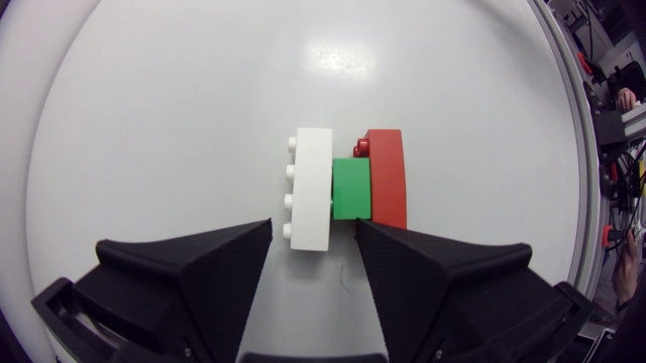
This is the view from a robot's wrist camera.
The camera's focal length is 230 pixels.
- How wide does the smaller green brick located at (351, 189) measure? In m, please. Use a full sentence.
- For the smaller green brick located at (351, 189), the width is 0.019 m.
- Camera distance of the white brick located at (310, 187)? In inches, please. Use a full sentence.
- Relative to the camera, the white brick located at (310, 187) sits at a depth of 4.5 in.
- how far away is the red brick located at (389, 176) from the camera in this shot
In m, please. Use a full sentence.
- The distance from the camera to the red brick located at (389, 176) is 0.113 m.
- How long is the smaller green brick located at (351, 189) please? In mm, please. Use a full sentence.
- The span of the smaller green brick located at (351, 189) along its longest direction is 31 mm.
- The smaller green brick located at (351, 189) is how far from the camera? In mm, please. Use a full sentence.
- Looking through the camera, the smaller green brick located at (351, 189) is about 113 mm away.
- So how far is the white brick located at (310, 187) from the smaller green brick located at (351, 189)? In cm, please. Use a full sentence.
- The vector from the white brick located at (310, 187) to the smaller green brick located at (351, 189) has a length of 2.1 cm.
